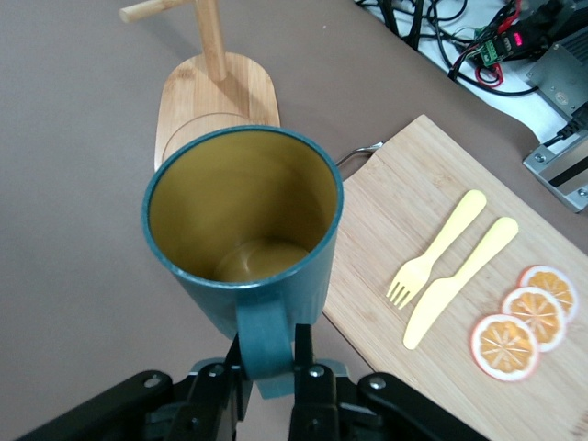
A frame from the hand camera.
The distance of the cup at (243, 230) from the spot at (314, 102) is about 269 mm.
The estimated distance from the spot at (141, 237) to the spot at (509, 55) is 503 mm.
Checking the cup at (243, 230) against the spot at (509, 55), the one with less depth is the cup at (243, 230).
